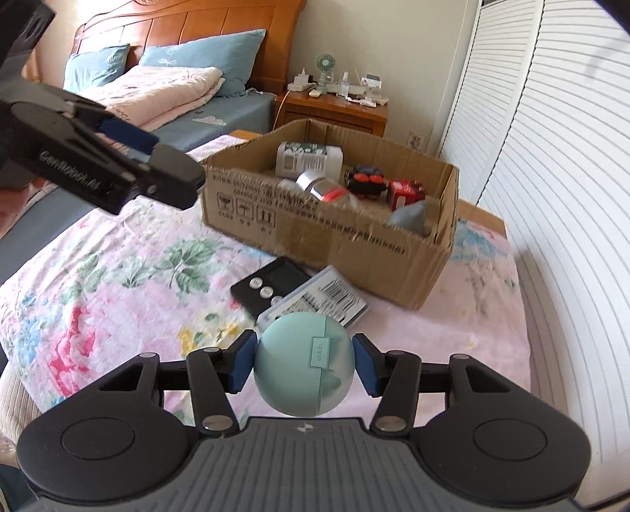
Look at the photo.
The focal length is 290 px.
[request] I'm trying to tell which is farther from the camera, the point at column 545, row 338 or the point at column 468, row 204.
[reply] the point at column 468, row 204
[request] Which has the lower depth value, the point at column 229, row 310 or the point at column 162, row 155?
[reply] the point at column 162, row 155
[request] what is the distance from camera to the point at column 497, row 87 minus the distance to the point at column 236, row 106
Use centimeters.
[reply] -31 centimetres
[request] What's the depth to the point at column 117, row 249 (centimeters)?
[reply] 28 centimetres
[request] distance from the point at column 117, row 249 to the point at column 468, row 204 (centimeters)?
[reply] 52 centimetres
